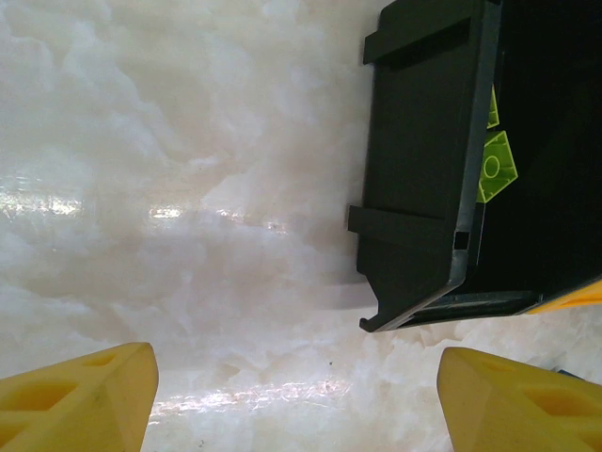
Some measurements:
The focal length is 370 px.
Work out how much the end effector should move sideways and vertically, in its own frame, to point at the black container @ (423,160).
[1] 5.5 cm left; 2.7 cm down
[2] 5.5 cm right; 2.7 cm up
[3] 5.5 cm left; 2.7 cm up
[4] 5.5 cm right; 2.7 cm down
[2] 5.5 cm right; 2.7 cm up
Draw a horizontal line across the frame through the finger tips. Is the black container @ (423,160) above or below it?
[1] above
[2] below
[1] above
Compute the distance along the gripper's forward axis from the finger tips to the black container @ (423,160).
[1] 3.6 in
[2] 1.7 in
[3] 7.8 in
[1] 3.6 in
